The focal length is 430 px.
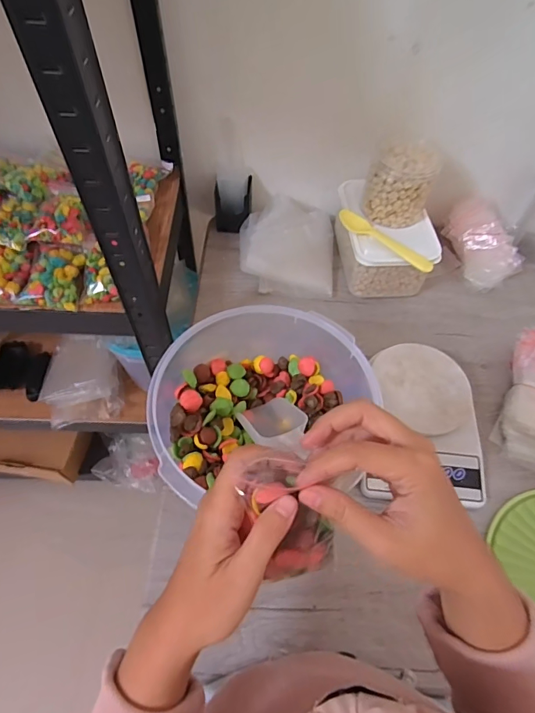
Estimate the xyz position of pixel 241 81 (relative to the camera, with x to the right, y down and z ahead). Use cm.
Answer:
(-3.8, -40.8, 64.0)

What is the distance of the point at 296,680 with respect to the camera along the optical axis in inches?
12.20

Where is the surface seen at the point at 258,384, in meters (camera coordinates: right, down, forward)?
(-0.010, 0.032, 0.494)

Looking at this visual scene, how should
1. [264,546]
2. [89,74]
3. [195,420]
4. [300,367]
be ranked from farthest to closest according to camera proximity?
[300,367]
[195,420]
[89,74]
[264,546]

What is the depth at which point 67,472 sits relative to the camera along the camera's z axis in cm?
114.9

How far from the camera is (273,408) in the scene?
470mm

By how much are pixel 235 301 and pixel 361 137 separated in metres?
0.329

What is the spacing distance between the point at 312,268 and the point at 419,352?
0.230m

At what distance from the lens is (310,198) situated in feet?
2.523

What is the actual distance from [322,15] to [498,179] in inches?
16.15

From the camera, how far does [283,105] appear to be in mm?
669

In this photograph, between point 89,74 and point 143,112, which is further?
point 143,112

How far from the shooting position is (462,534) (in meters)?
0.230

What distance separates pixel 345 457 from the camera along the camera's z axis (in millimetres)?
234

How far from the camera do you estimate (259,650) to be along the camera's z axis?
17.56 inches

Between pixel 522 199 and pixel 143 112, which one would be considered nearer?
pixel 143 112

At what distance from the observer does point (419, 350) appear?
0.608 meters

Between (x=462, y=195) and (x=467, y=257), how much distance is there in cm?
10.7

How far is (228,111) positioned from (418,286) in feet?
1.328

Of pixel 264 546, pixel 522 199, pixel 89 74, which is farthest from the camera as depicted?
pixel 522 199

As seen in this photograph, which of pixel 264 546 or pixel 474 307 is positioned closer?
pixel 264 546

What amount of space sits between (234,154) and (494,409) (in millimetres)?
561

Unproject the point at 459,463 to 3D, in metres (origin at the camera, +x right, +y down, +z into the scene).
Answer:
(0.240, 0.133, 0.538)
